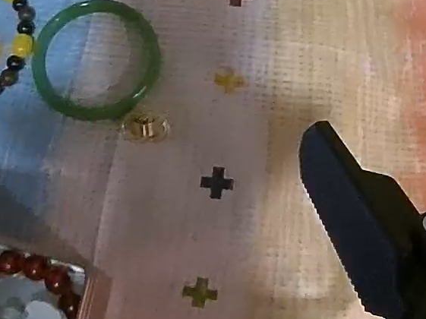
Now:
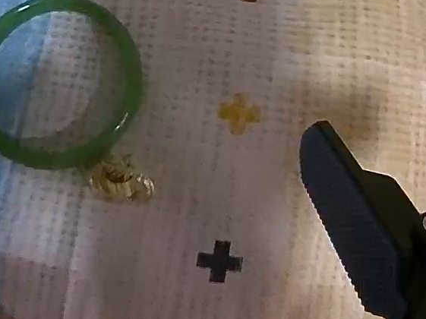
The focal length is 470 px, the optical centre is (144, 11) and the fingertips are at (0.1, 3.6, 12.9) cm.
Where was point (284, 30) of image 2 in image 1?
[261, 25]
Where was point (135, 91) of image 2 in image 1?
[155, 68]
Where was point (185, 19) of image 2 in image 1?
[190, 18]
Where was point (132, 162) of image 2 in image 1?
[153, 111]
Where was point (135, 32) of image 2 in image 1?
[155, 26]
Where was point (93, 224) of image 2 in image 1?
[123, 157]
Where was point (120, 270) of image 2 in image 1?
[142, 191]
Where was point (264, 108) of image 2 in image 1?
[246, 77]
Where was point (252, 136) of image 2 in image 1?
[238, 96]
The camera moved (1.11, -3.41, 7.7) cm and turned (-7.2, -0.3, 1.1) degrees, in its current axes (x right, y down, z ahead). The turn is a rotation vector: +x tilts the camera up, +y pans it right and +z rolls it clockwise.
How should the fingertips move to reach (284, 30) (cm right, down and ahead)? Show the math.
In image 1: (261, 25)
Lens distortion: small
Without the rotation = (261, 25) rotated by (7.2, 0.3, -1.1) degrees = (264, -37)
Disparity in y = -37 - 30 = -67 px
Pixels from centre = -37 - 11 = -48 px
Depth = (focal length * move down - pixels from centre * move ahead) / disparity = (470 * (-3.41) - (-48) * 7.7) / (-67) = (-1602.7 - (-369.6)) / (-67) = -1233.1 / (-67) = 18.4 cm
Right of the camera: about 5.7 cm
Down from the camera: about 0.8 cm
Offset = (right, down, depth) - fingertips = (5.7, 0.8, 18.4) - (0.1, 3.6, 12.9) = (5.6, -2.8, 5.5) cm
Between the fingers? no
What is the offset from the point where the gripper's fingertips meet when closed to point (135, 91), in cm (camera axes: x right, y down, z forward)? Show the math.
In image 1: (155, 68)
Lens distortion: small
Without the rotation = (155, 68) rotated by (7.2, 0.3, -1.1) degrees = (158, 8)
Disparity in y = 8 - 91 = -83 px
Pixels from centre = 8 - 11 = -3 px
Depth = (focal length * move down - pixels from centre * move ahead) / disparity = (470 * (-3.41) - (-3) * 7.7) / (-83) = (-1602.7 - (-23.1)) / (-83) = -1579.6 / (-83) = 19.0 cm
Right of the camera = (x - centre x) * depth / focal length = (135 - 144) * 19.0 / 470 = -0.4 cm
Down from the camera = (y - centre y) * depth / focal length = (91 - 11) * 19.0 / 470 = 3.2 cm
Offset = (right, down, depth) - fingertips = (-0.4, 3.2, 19.0) - (0.1, 3.6, 12.9) = (-0.5, -0.4, 6.1) cm
Between the fingers? no
